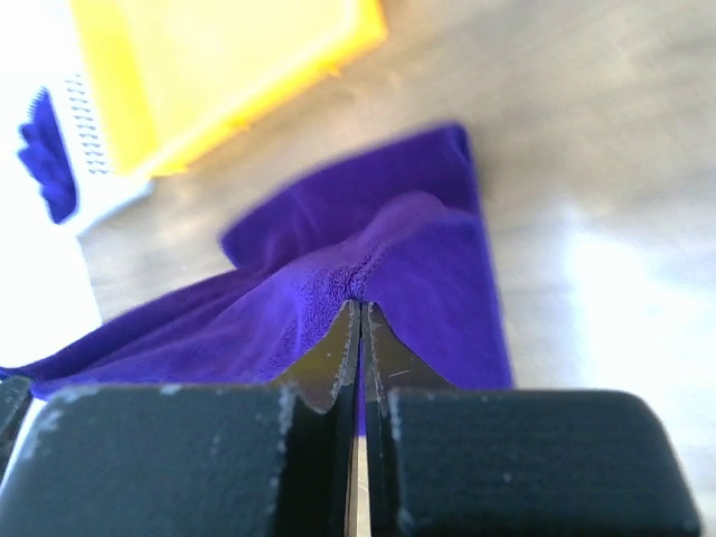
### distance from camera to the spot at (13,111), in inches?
24.5 in.

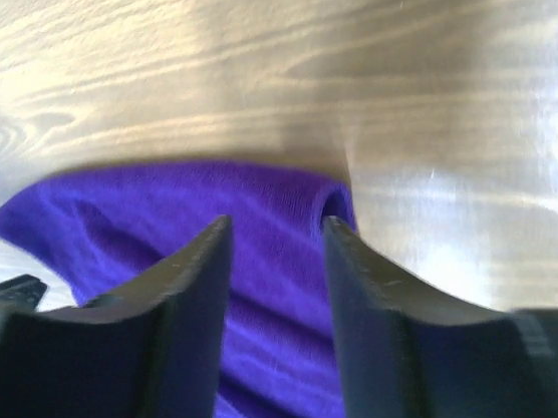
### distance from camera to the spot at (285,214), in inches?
7.5 in.

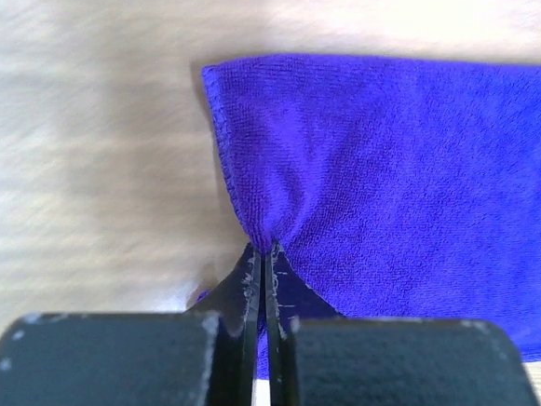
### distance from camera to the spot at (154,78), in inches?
5.0 in.

